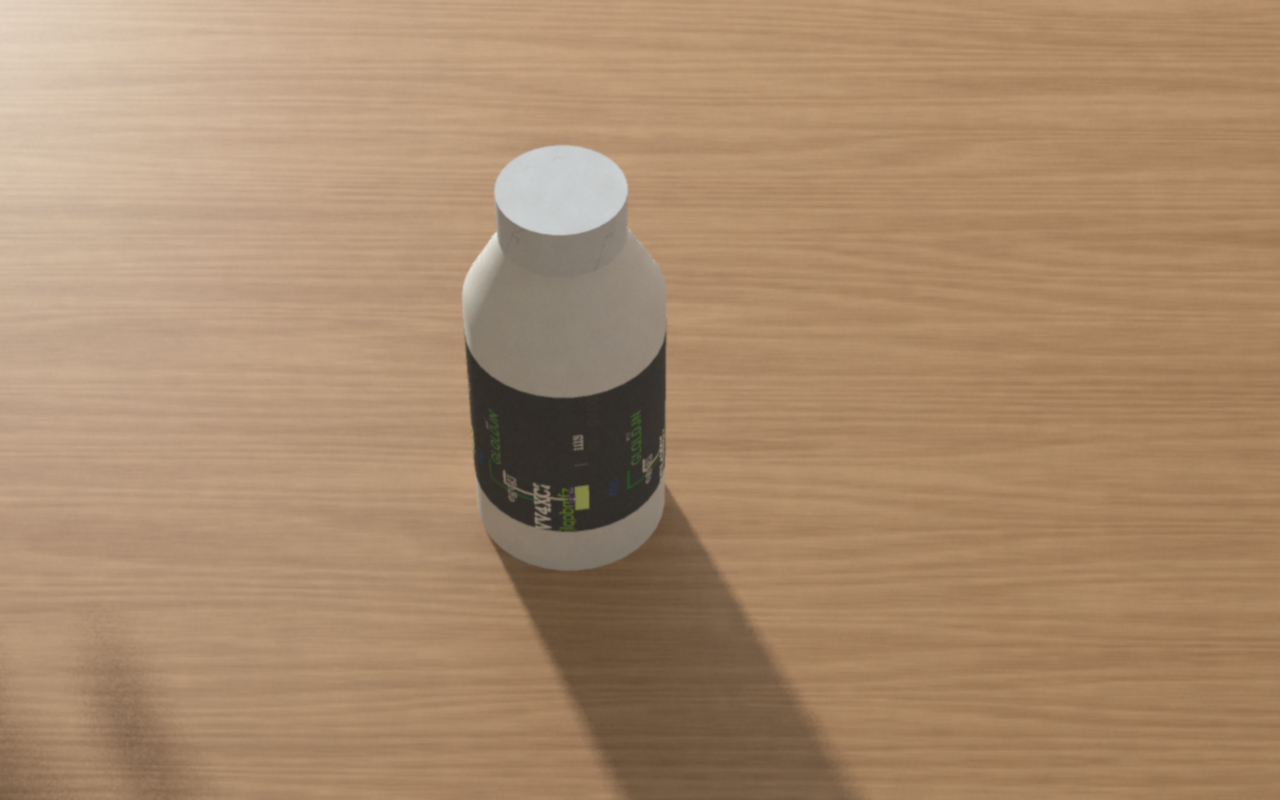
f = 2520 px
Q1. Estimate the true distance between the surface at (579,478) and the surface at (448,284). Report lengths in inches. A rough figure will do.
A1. About 5 inches, straight-line.

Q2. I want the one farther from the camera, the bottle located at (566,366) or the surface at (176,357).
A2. My answer is the surface at (176,357).

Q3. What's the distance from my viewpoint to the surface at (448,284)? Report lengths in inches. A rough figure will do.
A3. The depth is 27 inches.

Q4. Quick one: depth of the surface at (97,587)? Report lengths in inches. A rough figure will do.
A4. Depth: 25 inches.

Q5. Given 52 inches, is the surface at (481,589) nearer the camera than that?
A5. Yes.

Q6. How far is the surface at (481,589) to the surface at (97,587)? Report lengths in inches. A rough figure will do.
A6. Looks like 4 inches.

